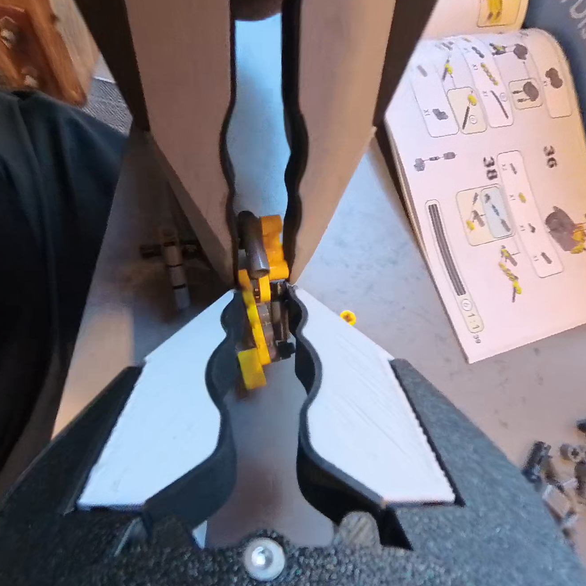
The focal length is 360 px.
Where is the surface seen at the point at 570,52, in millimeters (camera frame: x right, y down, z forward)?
(158, -137, 238)

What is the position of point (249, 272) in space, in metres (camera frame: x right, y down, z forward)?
(-0.017, -0.007, 0.136)

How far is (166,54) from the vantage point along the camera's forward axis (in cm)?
9.7

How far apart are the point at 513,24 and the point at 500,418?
0.788ft

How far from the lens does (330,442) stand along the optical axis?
0.07m

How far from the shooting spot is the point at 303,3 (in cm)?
9.7

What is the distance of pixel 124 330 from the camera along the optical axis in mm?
140

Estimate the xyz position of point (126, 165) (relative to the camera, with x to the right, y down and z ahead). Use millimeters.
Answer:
(-77, -57, 164)

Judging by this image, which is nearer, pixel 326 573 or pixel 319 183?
pixel 326 573

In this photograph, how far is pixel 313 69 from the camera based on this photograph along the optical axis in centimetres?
10.6

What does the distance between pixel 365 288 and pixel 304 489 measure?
114 millimetres

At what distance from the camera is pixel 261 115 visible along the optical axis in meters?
0.19

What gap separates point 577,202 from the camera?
0.733 ft

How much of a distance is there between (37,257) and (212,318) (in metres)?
0.18

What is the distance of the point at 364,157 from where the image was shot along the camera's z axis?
20.0 centimetres

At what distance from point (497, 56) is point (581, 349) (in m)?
0.17

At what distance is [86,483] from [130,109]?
0.313ft

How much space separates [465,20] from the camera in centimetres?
23.8

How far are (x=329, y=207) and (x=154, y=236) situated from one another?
0.257 feet
